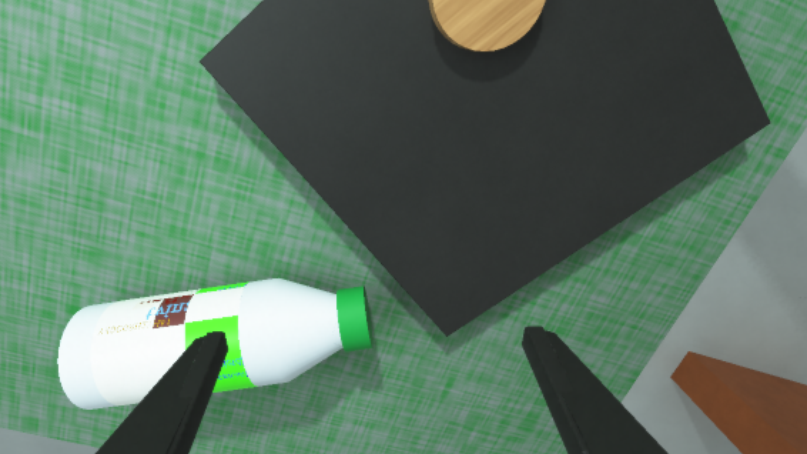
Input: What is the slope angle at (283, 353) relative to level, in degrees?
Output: Approx. 24°
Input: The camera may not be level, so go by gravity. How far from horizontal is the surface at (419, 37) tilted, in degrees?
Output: Approx. 0°
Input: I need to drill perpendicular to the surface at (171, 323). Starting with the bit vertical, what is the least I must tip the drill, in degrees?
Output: Approx. 55°
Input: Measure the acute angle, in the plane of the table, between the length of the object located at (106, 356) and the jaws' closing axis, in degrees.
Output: Approx. 8°
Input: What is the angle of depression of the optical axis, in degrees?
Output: Approx. 67°
